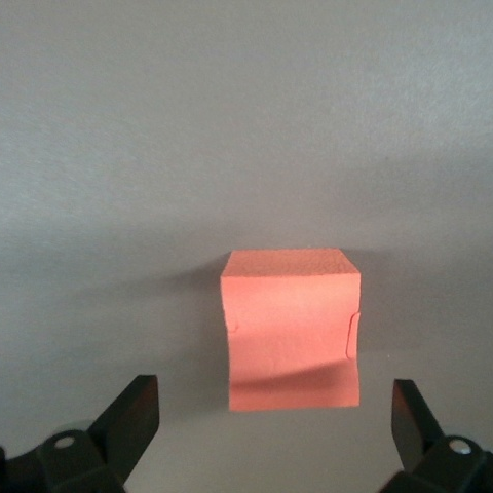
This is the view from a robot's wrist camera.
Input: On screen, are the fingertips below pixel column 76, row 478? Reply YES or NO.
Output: NO
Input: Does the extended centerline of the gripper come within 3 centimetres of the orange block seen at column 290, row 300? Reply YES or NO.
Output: NO
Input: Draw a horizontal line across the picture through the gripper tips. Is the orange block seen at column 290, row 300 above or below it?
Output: above
